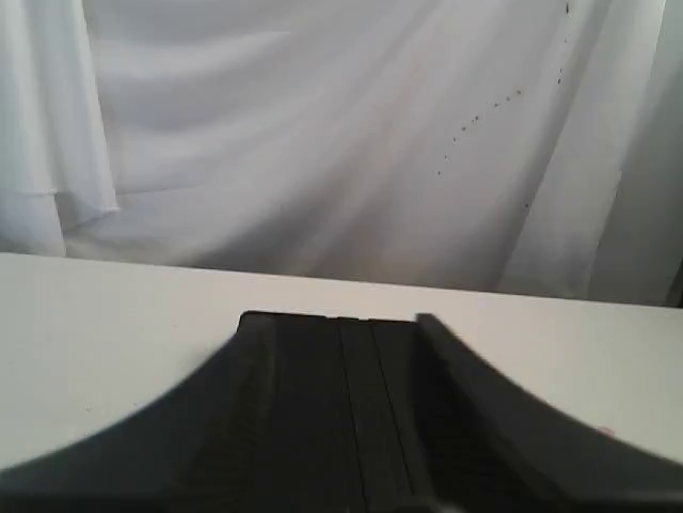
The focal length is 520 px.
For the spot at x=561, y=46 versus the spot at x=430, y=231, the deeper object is the spot at x=430, y=231.
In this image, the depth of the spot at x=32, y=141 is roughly 821 millimetres.
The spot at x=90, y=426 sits 500 millimetres from the camera.
